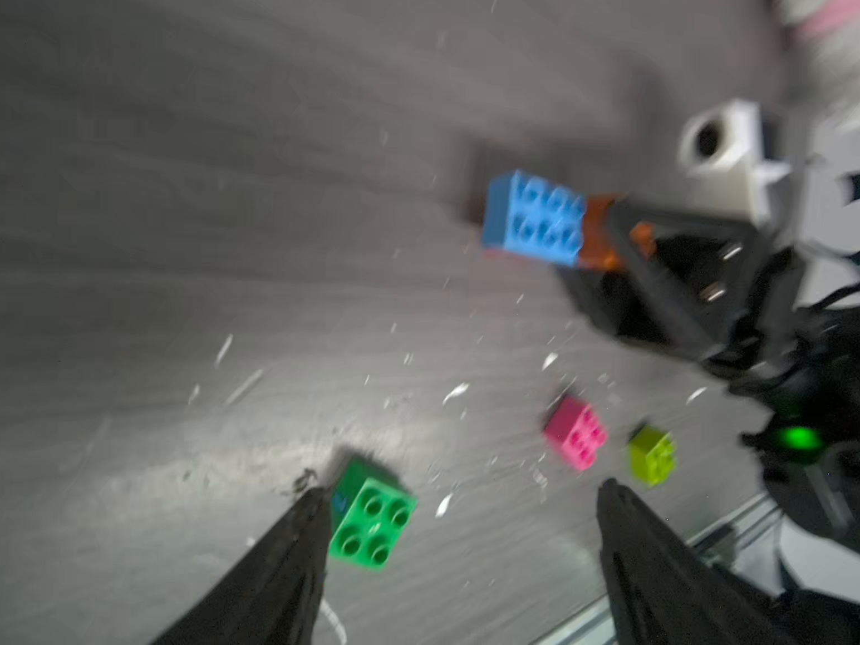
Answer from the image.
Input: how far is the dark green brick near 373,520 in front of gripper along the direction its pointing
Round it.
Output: About 4 cm.
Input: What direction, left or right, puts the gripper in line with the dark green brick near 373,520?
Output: Left.
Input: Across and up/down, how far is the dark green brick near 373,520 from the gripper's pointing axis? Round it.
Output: 4 cm to the left; 6 cm down.
